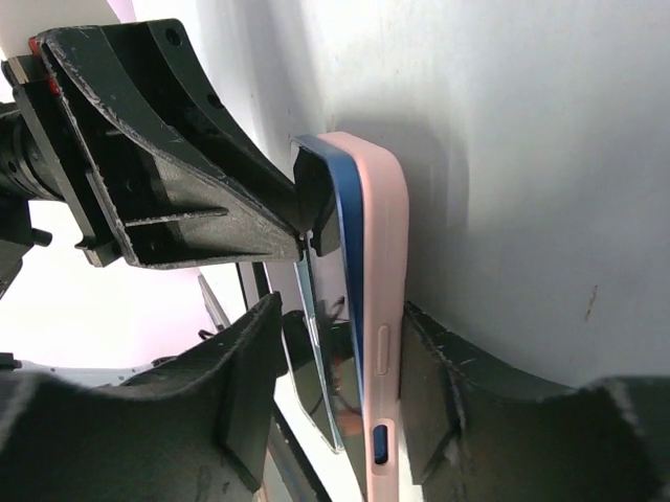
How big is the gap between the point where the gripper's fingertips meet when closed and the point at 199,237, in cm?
7.3

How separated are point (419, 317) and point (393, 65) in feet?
0.255

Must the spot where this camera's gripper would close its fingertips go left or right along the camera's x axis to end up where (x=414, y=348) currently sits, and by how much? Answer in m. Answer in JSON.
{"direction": "right", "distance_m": 0.021}

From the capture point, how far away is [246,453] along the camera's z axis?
94 mm

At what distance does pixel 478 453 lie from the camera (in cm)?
6.2

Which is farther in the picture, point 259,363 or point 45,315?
point 45,315

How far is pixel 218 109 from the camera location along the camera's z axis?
0.192 m

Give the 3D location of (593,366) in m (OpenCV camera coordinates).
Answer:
(0.057, 0.025, 0.091)

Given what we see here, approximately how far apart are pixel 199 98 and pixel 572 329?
17.4 centimetres

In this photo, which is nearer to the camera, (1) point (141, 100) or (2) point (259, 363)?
(2) point (259, 363)

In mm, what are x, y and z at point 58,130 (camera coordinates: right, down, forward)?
(-117, -51, 168)

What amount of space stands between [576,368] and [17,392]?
10.4cm

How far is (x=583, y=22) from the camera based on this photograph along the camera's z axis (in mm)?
75

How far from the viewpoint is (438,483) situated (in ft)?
0.276

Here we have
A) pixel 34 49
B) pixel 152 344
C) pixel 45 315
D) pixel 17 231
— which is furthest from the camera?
pixel 152 344

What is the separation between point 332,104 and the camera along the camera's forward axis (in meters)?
0.167

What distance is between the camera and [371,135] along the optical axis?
0.148m

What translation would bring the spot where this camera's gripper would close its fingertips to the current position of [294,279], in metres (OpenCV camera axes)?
(-0.025, -0.001, 0.093)

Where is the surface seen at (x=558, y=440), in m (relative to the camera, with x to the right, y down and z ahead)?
(0.024, 0.020, 0.044)

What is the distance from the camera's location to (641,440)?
0.032m

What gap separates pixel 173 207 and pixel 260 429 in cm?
10.9

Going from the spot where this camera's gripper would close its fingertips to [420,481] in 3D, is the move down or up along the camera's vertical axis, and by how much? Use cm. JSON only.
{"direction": "down", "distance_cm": 3.9}

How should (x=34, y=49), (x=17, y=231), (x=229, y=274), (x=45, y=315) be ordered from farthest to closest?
(x=45, y=315)
(x=229, y=274)
(x=17, y=231)
(x=34, y=49)

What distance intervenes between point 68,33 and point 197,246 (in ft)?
0.301

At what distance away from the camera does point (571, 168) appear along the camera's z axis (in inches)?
3.31

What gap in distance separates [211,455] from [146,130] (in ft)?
0.427

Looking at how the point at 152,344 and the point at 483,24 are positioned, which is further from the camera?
the point at 152,344
